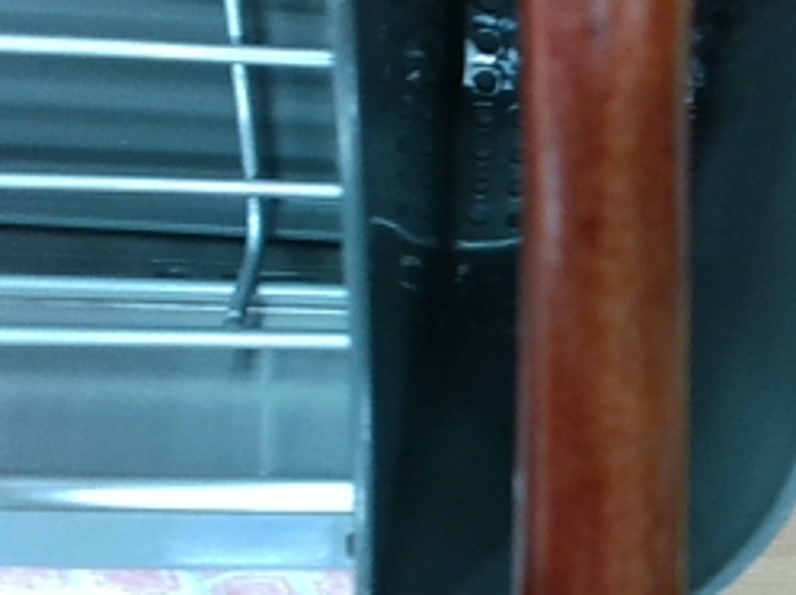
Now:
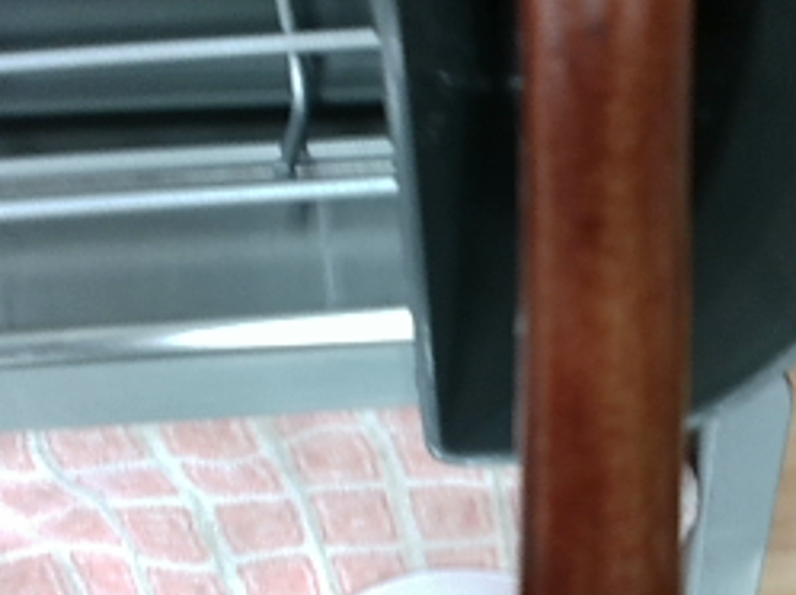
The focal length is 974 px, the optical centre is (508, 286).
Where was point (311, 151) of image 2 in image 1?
[262, 293]
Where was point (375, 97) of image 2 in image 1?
[332, 239]
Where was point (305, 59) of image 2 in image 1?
[263, 201]
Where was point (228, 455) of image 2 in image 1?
[148, 591]
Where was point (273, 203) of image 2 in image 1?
[216, 348]
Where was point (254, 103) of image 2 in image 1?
[208, 232]
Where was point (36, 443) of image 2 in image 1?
out of view
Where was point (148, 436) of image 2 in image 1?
[69, 569]
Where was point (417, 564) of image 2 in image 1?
out of view
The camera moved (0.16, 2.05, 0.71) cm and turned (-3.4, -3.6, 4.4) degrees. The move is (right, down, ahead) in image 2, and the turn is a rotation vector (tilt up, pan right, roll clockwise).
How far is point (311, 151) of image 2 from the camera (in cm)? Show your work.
Match in image 1: (262, 293)
Lens distortion: small
With the camera's turn undone = (262, 293) rotated by (3.4, 3.6, -4.4) degrees = (325, 252)
Shift in y = 252 − 151 = 101 px
Pixels from centre = 252 − 286 = -34 px
Depth = (focal length × move down − pixels from centre × move ahead) / shift = (974 × 2.05 − (-34) × 0.71) / 101 = (1996.7 − (-24.14)) / 101 = 2020.84 / 101 = 20.0 cm
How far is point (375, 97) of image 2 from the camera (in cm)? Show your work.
Match in image 1: (332, 239)
Lens distortion: small
With the camera's turn undone = (332, 239) rotated by (3.4, 3.6, -4.4) degrees = (389, 193)
Shift in y = 193 − 97 = 96 px
Pixels from centre = 193 − 286 = -93 px
Depth = (focal length × move down − pixels from centre × move ahead) / shift = (974 × 2.05 − (-93) × 0.71) / 96 = (1996.7 − (-66.03)) / 96 = 2062.73 / 96 = 21.5 cm
